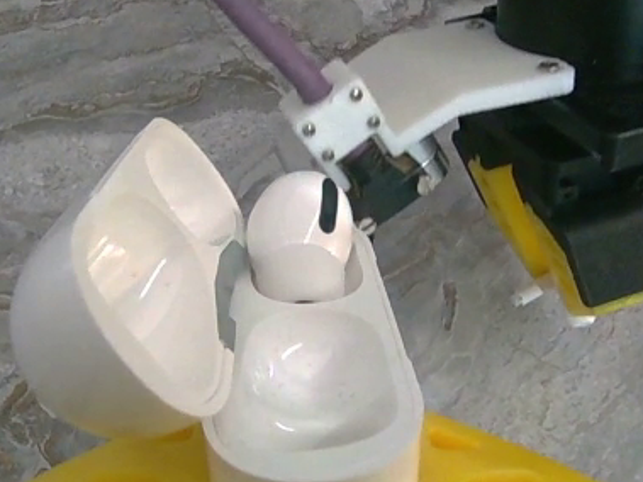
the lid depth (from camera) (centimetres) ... 5.5
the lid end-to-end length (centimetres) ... 3.3
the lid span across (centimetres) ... 1.9
